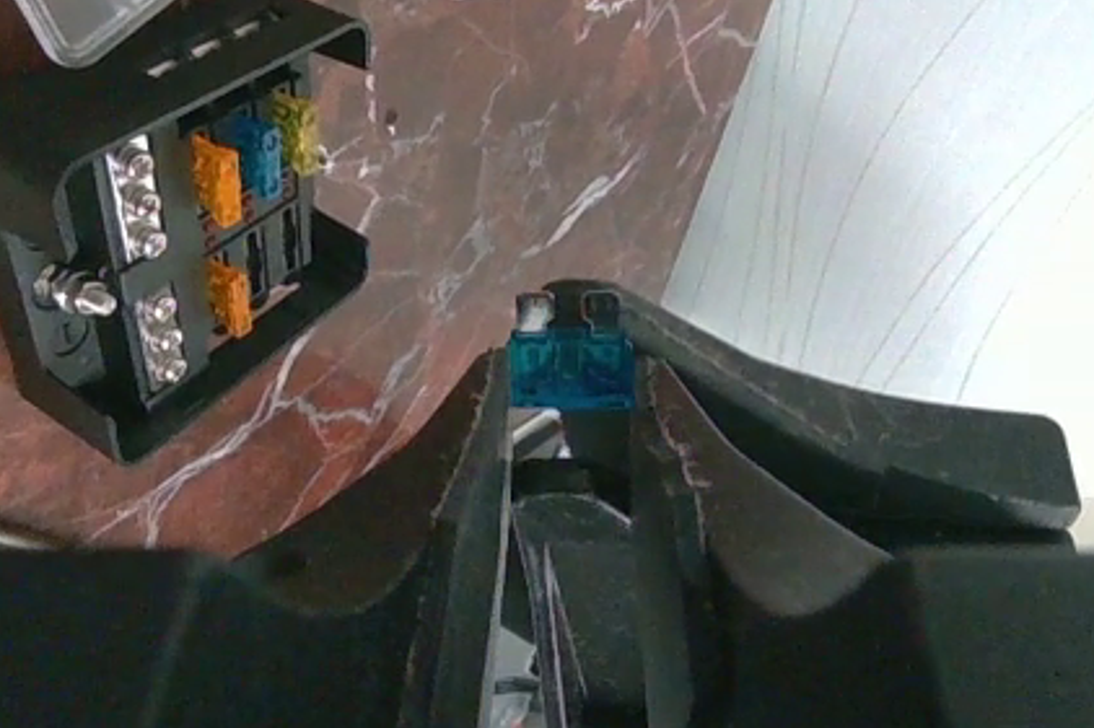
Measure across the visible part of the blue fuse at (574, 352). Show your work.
Real size ~ 1.8 cm
Endpoints: (509, 352), (633, 352)
Size in pixels = 633 - 509 = 124 px
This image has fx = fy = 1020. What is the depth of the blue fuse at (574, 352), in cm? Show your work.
Distance from the camera = focal length * real size / size in pixels = 1020 * 1.8 / 124 = 14.8 cm
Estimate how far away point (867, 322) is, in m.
0.729
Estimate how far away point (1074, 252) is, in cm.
67.2
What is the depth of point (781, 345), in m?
0.751
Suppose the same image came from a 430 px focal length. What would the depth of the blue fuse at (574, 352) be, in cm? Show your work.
Distance from the camera = focal length * real size / size in pixels = 430 * 1.8 / 124 = 6.2 cm
